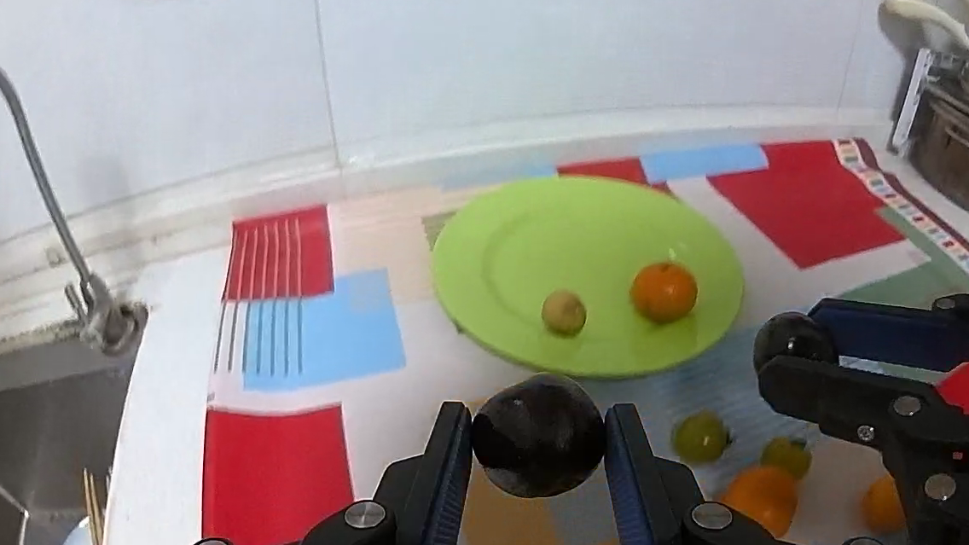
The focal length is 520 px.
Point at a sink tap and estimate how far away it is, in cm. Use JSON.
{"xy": [109, 323], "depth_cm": 31.1}
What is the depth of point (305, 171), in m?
0.405
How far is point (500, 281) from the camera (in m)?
0.361
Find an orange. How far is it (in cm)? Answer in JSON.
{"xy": [664, 292], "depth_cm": 31.7}
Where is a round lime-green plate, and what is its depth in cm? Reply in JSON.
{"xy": [531, 239], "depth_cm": 40.1}
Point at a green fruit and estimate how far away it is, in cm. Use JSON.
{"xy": [702, 438], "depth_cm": 24.8}
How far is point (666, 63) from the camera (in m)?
0.458
